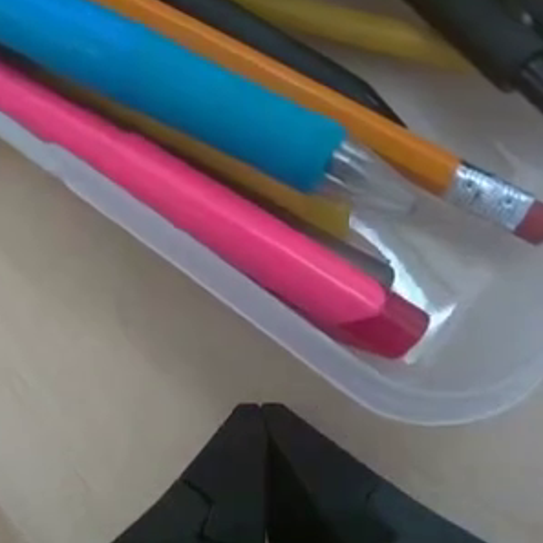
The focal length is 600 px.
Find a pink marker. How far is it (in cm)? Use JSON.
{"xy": [315, 280], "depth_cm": 9.5}
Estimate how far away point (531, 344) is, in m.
0.101
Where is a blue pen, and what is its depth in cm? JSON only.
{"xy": [90, 46], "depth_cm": 9.8}
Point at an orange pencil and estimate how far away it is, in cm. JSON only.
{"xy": [465, 185], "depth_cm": 9.7}
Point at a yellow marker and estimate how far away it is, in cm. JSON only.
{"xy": [388, 37], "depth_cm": 11.1}
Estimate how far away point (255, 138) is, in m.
0.097
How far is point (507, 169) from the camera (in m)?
0.108
